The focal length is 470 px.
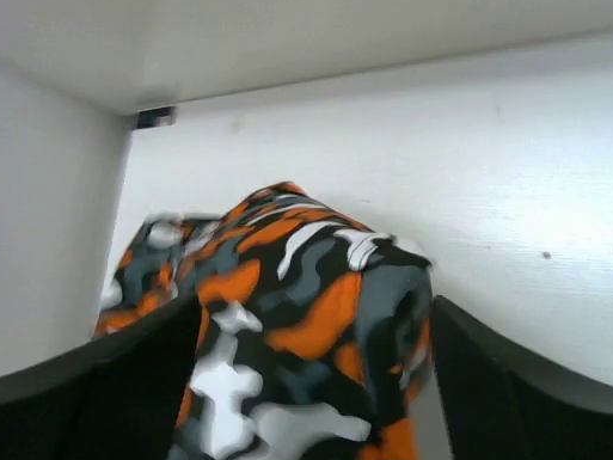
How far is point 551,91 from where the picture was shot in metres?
0.408

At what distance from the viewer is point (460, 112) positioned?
0.454 metres

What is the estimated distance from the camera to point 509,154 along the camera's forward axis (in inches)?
16.65

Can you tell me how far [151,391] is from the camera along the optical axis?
110 millimetres

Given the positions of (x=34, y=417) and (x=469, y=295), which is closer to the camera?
(x=34, y=417)

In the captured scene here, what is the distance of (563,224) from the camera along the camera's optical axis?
0.390m

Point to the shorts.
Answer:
(298,360)

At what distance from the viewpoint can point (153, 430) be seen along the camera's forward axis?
0.112 metres

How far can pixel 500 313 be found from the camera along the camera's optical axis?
41.2 centimetres

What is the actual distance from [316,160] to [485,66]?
20.6 centimetres

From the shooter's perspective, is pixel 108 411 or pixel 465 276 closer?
pixel 108 411

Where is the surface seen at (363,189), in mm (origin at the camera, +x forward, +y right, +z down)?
(507, 63, -44)

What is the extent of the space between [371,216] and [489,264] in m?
0.134

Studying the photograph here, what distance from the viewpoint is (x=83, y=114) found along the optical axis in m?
0.769

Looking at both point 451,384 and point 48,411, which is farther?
point 451,384

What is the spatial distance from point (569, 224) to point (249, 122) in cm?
40.0

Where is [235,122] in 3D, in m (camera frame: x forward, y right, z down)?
(0.631, -0.092, -0.142)

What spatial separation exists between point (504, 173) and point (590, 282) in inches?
4.75
